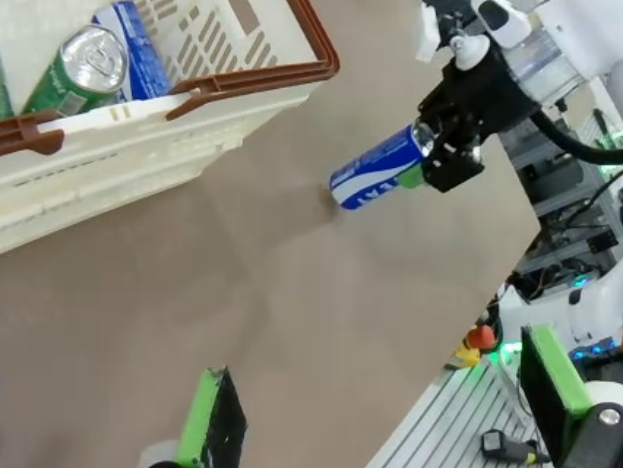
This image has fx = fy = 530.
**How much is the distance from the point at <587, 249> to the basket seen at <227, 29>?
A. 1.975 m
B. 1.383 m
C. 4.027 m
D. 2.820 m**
D

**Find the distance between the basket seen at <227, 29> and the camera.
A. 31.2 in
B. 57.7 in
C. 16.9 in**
C

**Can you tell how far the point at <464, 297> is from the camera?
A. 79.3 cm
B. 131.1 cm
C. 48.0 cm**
A

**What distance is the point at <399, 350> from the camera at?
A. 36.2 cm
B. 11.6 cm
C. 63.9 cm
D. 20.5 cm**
C

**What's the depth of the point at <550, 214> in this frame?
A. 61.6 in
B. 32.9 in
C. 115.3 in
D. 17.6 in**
C

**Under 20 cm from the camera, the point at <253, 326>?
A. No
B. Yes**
A

